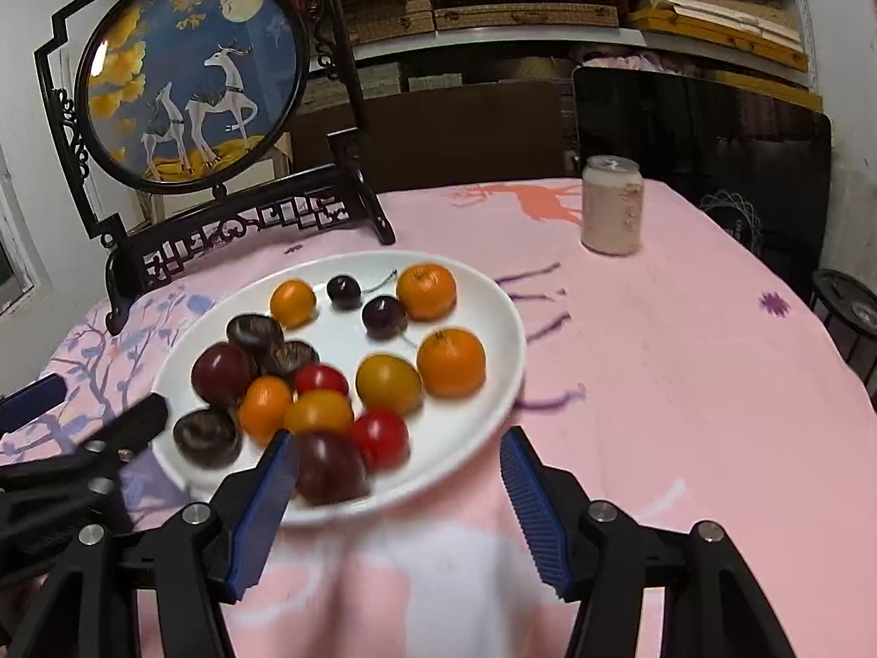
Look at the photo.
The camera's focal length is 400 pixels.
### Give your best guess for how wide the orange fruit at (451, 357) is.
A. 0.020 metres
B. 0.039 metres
B

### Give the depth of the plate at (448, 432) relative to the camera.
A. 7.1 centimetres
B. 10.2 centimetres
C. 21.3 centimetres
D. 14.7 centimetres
C

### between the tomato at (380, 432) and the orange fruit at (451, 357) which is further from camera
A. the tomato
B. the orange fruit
B

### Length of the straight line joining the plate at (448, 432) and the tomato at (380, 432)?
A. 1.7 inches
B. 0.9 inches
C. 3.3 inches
A

